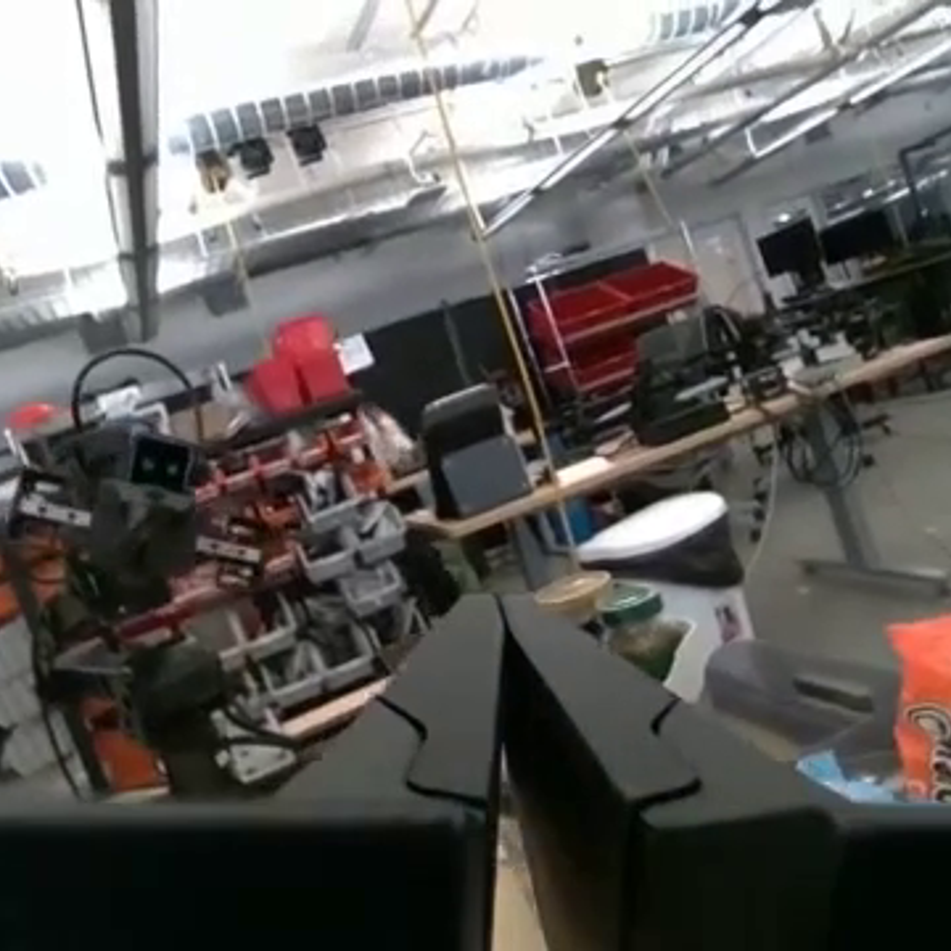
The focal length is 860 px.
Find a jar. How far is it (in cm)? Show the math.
Position in the image: (645, 635)
Endpoints: (604, 602), (675, 648)
Span in the image = √((675 - 604)² + (648 - 602)²) = 85 px
True span ≈ 5.4 cm
Distance from the camera = focal length × true span / span in the image = 860 × 5.4 / 85 = 54.6 cm
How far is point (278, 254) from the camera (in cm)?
501.9
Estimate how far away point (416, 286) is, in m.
5.100
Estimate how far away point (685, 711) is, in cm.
7.2
